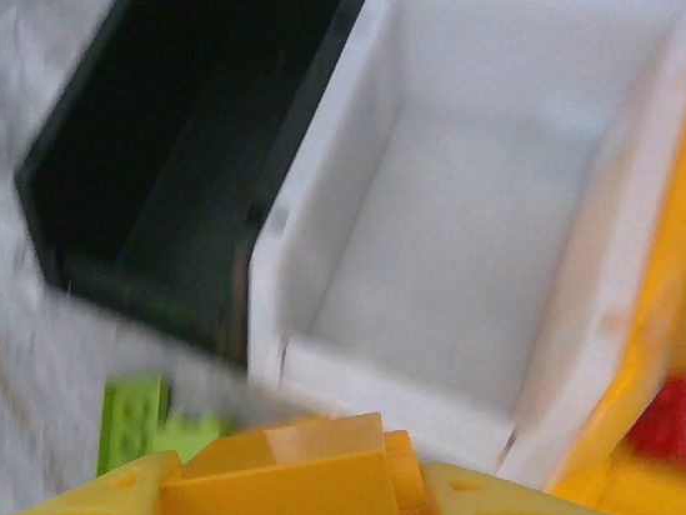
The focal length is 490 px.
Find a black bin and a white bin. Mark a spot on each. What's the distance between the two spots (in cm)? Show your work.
Black bin: pixel (150, 175), depth ≈ 26.7 cm
White bin: pixel (452, 243), depth ≈ 23.9 cm
Offset in the image plane ≈ 16.2 cm
Depth offset = 26.7 − 23.9 = 2.8 cm
Straight-line distance = √(offset in the image plane² + depth offset²) = √(16.2² + 2.8²) = 16.4 cm
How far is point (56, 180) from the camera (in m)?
0.217
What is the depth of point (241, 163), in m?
0.279
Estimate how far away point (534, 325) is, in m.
0.221
